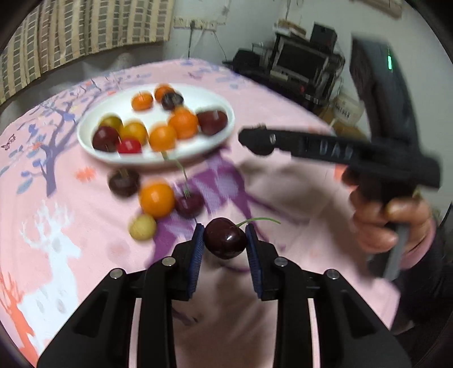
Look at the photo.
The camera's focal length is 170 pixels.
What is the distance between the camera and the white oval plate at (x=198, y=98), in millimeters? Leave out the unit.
320

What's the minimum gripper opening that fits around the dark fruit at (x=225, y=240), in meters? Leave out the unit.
0.028

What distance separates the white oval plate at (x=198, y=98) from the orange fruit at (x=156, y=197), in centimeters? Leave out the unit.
25.5

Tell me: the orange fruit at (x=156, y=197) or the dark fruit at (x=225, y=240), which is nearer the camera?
dark fruit

